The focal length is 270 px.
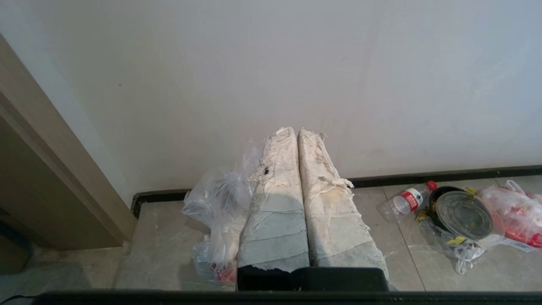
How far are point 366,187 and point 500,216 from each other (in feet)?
1.256

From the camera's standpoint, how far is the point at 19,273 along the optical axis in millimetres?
742

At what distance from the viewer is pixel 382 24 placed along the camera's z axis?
549mm

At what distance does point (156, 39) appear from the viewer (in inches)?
21.05

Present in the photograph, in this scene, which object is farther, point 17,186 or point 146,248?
point 146,248

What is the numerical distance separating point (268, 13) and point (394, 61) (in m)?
0.302

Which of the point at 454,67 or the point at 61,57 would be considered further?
the point at 454,67

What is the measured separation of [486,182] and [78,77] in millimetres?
1261

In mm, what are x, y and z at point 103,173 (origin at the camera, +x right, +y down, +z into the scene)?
(-435, 48, 704)

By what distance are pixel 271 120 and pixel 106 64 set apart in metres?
0.381

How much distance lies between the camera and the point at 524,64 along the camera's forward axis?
648 millimetres

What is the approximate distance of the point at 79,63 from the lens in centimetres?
55.6

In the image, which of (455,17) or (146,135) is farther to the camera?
(146,135)

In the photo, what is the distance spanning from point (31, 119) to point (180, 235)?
0.480 m

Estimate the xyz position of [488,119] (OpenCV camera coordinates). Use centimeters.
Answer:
(61.4, -9.9, 77.4)

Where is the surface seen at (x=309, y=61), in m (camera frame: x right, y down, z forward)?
(0.082, -0.202, 0.596)

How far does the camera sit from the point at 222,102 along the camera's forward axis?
2.143 ft

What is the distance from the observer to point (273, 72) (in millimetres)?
606

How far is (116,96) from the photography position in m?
0.616

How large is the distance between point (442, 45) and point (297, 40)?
322 mm

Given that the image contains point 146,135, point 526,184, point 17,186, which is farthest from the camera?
point 526,184

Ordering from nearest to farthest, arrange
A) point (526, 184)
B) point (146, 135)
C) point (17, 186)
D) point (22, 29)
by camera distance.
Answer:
point (22, 29)
point (17, 186)
point (146, 135)
point (526, 184)

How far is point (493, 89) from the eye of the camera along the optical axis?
696mm
